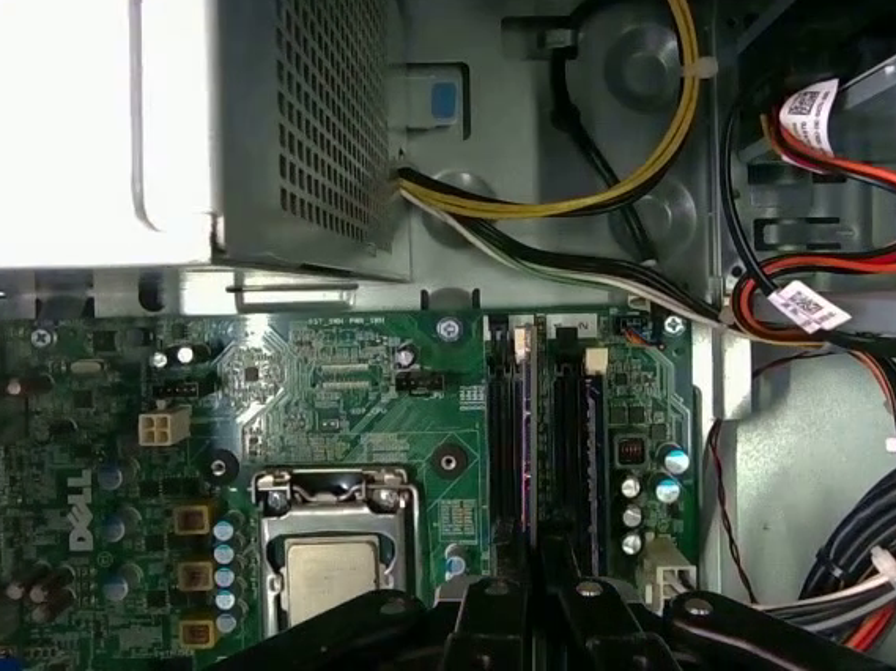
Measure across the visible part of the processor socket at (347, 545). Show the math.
Physical span ~ 4.9 cm
Edge pixels: (262, 553), (416, 540)
Span in pixels = sqrt((416 - 262)**2 + (553 - 540)**2) = 155 px
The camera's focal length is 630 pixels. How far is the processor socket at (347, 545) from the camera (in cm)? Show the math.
Depth = focal length * physical span / span in pixels = 630 * 4.9 / 155 = 19.9 cm
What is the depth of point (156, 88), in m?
0.061
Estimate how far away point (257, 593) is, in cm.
20.0
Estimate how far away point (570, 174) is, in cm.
21.2
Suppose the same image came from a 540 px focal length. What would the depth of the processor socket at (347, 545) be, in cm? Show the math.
Depth = focal length * physical span / span in pixels = 540 * 4.9 / 155 = 17.1 cm
